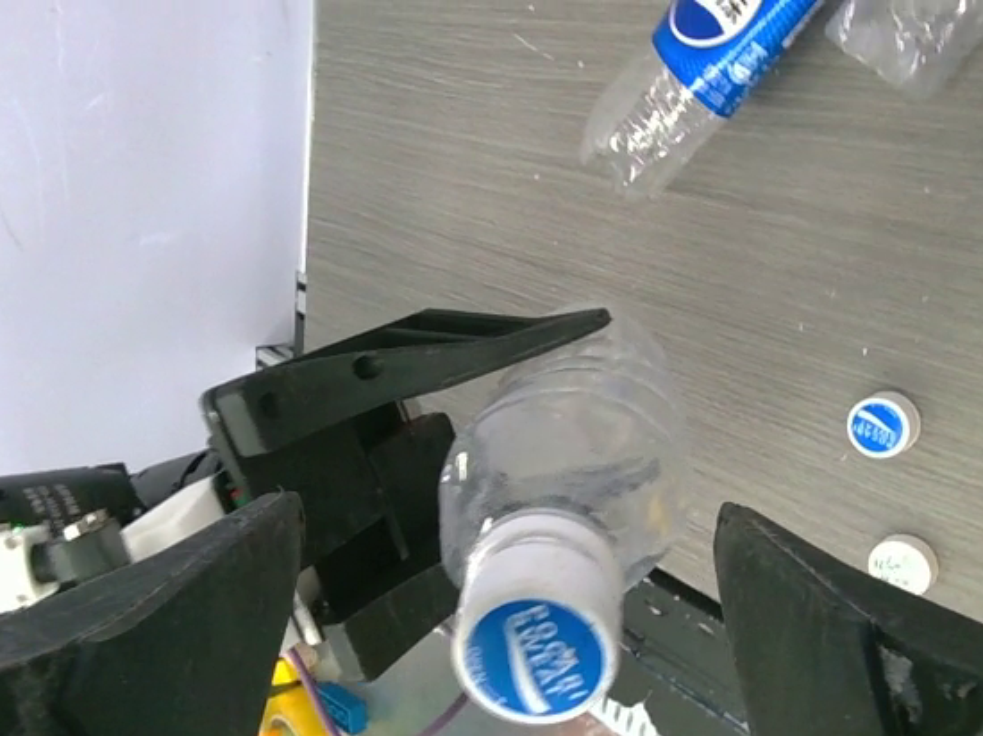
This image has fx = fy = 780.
Query: Rotate the picture so its left edge becomes the top. Is the white cap at (544, 590) now below or above the blue-and-white bottle cap at (885, 418)?
Result: above
Query: Moving straight at a fixed speed, which of the white cap at (544, 590) or the blue-and-white bottle cap at (885, 418) would take the camera more seconds to touch?
Result: the blue-and-white bottle cap
Query: Scanning the image right to left, which of the blue-and-white bottle cap at (885, 418) or the white cap at (544, 590) would the arm reach last?
Result: the white cap
